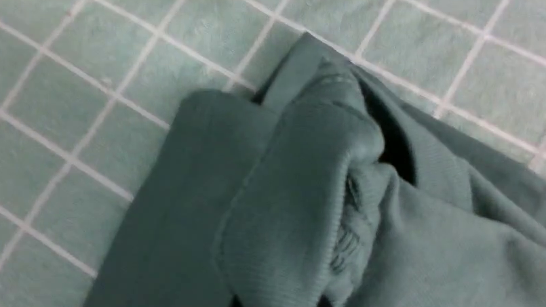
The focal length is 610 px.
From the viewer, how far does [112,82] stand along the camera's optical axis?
31.3 cm

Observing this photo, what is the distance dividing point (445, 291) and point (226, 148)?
116 millimetres

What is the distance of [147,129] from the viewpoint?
0.303 meters

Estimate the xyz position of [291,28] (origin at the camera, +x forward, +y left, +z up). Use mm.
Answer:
(311, -9, 62)

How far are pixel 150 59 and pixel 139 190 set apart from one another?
0.070 m

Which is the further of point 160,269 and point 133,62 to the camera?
point 133,62

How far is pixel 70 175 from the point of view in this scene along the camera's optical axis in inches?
11.80

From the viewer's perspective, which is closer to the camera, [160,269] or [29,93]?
[160,269]

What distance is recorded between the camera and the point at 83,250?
0.287m

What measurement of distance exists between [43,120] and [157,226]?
0.280ft

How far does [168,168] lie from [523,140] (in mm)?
162

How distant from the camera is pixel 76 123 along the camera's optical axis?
1.012 ft

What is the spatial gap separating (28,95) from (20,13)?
5.0cm

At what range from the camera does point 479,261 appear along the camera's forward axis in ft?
0.792

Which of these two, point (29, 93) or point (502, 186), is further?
point (29, 93)

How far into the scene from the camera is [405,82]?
295mm

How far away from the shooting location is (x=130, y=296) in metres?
0.274

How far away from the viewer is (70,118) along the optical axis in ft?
1.015

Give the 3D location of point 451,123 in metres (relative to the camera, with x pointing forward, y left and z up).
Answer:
(0.286, -0.082, 0.014)

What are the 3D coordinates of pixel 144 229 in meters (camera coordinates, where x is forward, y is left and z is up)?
(0.282, 0.059, -0.035)

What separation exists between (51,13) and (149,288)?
0.526 feet
